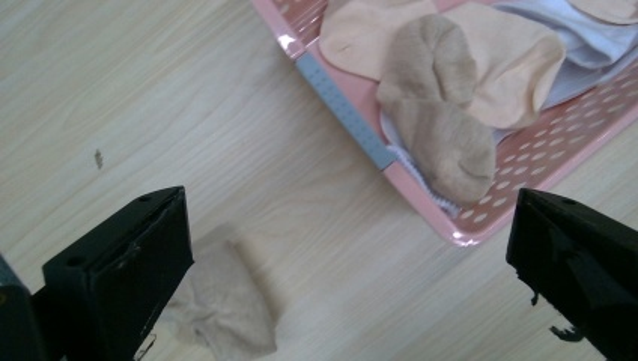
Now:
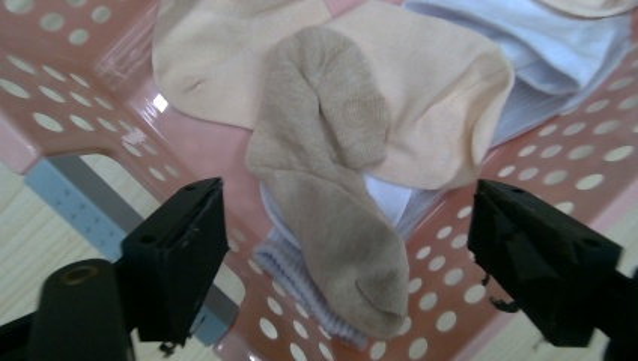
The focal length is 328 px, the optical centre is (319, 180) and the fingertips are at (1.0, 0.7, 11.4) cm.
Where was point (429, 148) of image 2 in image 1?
[503, 99]
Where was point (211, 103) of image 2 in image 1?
[353, 61]
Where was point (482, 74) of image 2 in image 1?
[542, 52]
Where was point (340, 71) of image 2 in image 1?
[449, 42]
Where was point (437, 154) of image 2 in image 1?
[508, 103]
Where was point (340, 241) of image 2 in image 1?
[451, 134]
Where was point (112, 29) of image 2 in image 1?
[300, 5]
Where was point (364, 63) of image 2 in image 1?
[465, 38]
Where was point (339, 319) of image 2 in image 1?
[439, 196]
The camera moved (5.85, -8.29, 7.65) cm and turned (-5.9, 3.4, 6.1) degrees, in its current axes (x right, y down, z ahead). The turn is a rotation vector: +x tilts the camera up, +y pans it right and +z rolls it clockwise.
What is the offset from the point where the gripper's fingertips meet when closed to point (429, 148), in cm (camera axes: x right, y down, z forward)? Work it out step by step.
In image 1: (503, 99)
Lens distortion: small
With the camera's turn undone = (503, 99) rotated by (5.9, -3.4, -6.1) degrees = (473, 47)
Parallax in y = 47 − 148 = -101 px
Pixels from centre = 47 − 180 = -133 px
Depth = (focal length × move down − pixels from centre × move ahead) ÷ parallax = (328 × (-8.29) − (-133) × 7.65) ÷ (-101) = (-2719.12 − (-1017.45)) ÷ (-101) = -1701.67 ÷ (-101) = 16.8 cm
Right of the camera = (x − centre x) × depth ÷ focal length = (429 − 319) × 16.8 ÷ 328 = 5.6 cm
Down from the camera = (y − centre y) × depth ÷ focal length = (148 − 180) × 16.8 ÷ 328 = -1.6 cm
From the fingertips = (right, down, depth) − fingertips = (5.6, -1.6, 16.8) − (1.0, 0.7, 11.4) = (4.6, -2.3, 5.4) cm
Between the fingers? no
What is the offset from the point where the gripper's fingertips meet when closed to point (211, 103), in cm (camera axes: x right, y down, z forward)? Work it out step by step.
In image 1: (353, 61)
Lens distortion: small
With the camera's turn undone = (353, 61) rotated by (5.9, -3.4, -6.1) degrees = (319, 20)
Parallax in x = 319 − 211 = 108 px
Pixels from centre = 319 − 319 = 0 px
Depth = (focal length × move right − pixels from centre × move ahead) ÷ parallax = (328 × 5.85 − 0 × 7.65) ÷ 108 = (1918.8 − 0) ÷ 108 = 1918.8 ÷ 108 = 17.8 cm
Right of the camera = (x − centre x) × depth ÷ focal length = (211 − 319) × 17.8 ÷ 328 = -5.9 cm
Down from the camera = (y − centre y) × depth ÷ focal length = (103 − 180) × 17.8 ÷ 328 = -4.2 cm
From the fingertips = (right, down, depth) − fingertips = (-5.9, -4.2, 17.8) − (1.0, 0.7, 11.4) = (-6.9, -4.9, 6.4) cm
Between the fingers? no
